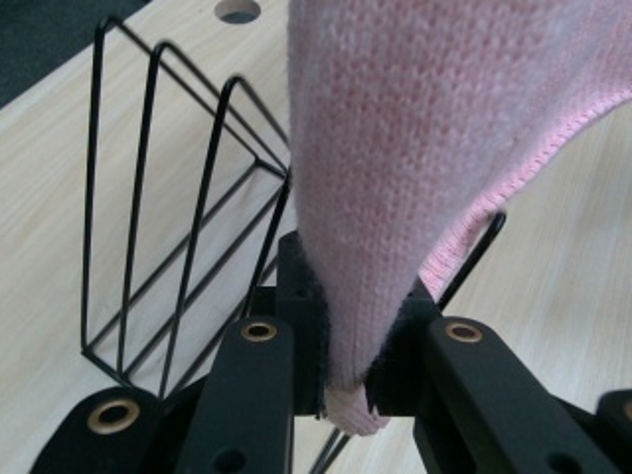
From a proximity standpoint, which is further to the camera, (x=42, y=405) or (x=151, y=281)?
(x=151, y=281)

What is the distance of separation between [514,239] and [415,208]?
308mm

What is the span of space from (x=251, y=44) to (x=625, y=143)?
0.365 metres

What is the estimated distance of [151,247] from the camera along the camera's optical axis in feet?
1.020

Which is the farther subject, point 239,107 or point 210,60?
point 210,60

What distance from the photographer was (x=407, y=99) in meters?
0.053

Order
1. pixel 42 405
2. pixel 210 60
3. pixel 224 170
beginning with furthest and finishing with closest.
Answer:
pixel 210 60, pixel 224 170, pixel 42 405

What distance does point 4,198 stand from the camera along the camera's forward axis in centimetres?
32.3

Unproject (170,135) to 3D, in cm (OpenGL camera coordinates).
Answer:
(-12.6, 8.8, -36.6)

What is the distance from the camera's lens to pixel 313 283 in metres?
0.086

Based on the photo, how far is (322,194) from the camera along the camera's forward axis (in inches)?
2.67

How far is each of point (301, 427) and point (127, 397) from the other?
219 millimetres

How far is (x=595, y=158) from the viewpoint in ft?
1.271

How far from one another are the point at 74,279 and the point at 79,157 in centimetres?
11.4

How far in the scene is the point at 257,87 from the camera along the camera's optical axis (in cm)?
40.2

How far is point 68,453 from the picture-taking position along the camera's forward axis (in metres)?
0.051

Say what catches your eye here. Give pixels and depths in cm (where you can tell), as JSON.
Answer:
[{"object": "pink knit", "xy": [392, 149], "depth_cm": 5.8}, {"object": "wire rack", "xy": [164, 208]}]

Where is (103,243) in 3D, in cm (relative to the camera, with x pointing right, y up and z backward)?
(-15.7, -0.5, -31.0)
